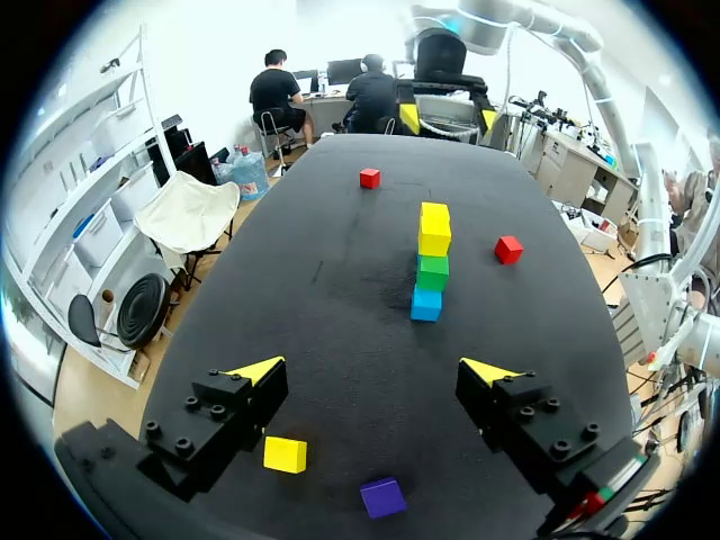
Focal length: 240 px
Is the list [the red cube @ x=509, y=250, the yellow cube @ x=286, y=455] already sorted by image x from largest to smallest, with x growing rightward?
Yes.
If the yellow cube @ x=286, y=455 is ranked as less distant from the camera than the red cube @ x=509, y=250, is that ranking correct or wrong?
Correct.
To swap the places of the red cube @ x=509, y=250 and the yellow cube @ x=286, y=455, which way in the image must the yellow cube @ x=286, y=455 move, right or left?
Right.
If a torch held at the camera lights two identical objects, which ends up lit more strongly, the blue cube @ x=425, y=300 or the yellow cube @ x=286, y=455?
The yellow cube.
